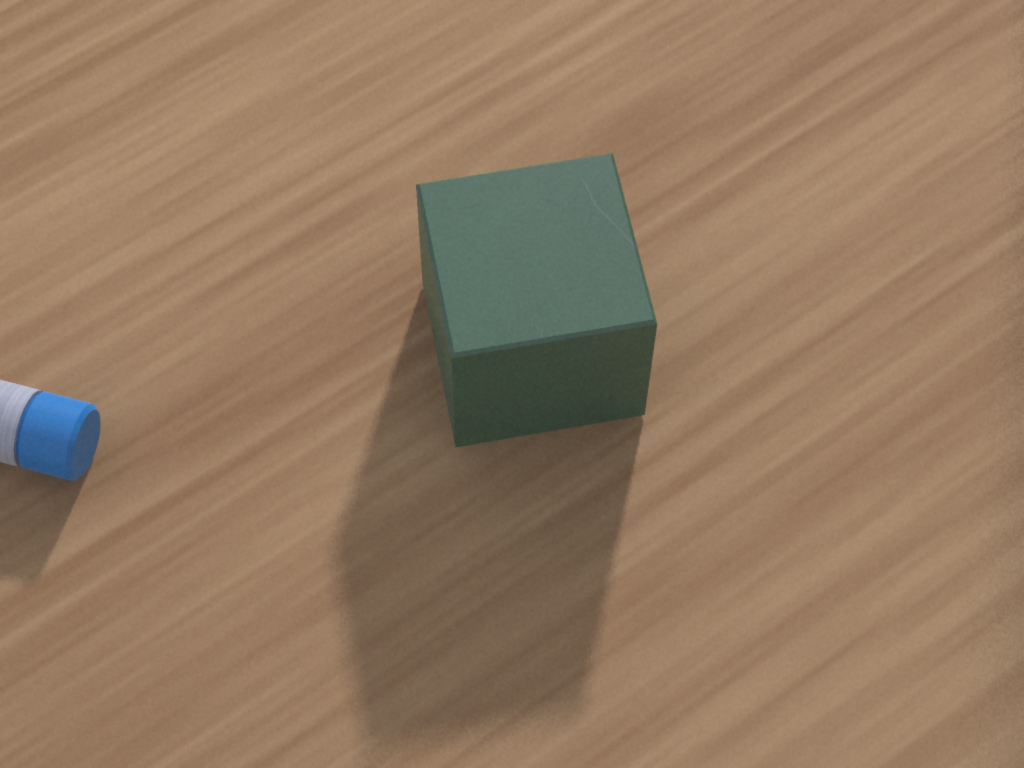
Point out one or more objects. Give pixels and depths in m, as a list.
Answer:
- block [535, 299]: 0.397 m

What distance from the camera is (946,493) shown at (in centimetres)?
42.3

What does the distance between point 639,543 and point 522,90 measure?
116mm

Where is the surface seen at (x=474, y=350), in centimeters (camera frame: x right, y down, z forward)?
(-0.7, -0.6, 39.2)

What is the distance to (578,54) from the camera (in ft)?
1.56

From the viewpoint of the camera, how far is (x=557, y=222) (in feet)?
1.33

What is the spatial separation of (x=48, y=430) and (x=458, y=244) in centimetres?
9.1

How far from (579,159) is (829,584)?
100 millimetres

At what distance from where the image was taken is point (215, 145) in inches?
18.20

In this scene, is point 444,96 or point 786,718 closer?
point 786,718

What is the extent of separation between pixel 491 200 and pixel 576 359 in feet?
0.12

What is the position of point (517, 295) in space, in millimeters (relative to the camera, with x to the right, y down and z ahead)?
(1, -17, 397)

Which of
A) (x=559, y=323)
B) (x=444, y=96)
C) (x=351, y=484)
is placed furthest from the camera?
(x=444, y=96)

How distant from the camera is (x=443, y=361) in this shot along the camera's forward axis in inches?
16.44

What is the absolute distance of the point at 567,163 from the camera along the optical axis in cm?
41.2

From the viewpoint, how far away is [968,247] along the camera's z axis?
1.479 feet

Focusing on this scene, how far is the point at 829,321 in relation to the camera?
442 millimetres

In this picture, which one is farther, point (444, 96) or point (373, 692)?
point (444, 96)
